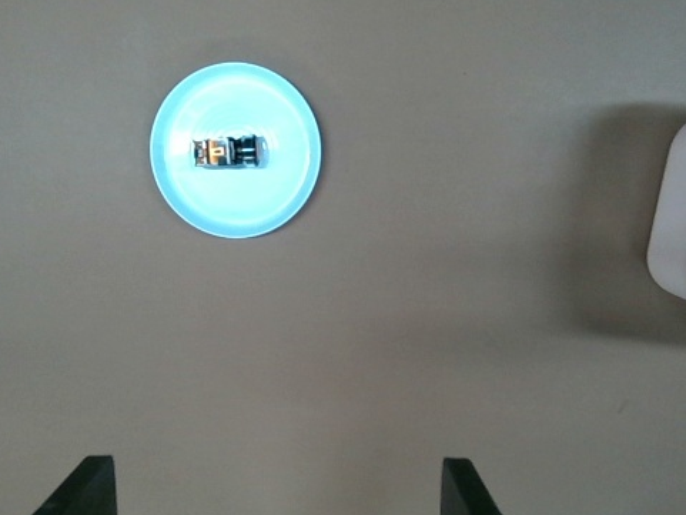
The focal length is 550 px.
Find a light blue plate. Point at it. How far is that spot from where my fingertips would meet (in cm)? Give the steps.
Where the fingertips would meet: at (279, 487), depth ~ 16.4 cm
Light blue plate: at (228, 100), depth ~ 59.4 cm
Forward = object depth - fingertip depth = 59.4 - 16.4 = 43.0 cm
Right of the fingertips ~ -8.1 cm
Down from the fingertips ~ -25.4 cm
Straight-line distance = sqrt(forward**2 + right**2 + down**2) = sqrt(43.0**2 + (-8.1)**2 + (-25.4)**2) = 50.6 cm
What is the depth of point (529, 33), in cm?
57.4
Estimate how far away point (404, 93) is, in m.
0.59
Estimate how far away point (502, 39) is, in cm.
57.6
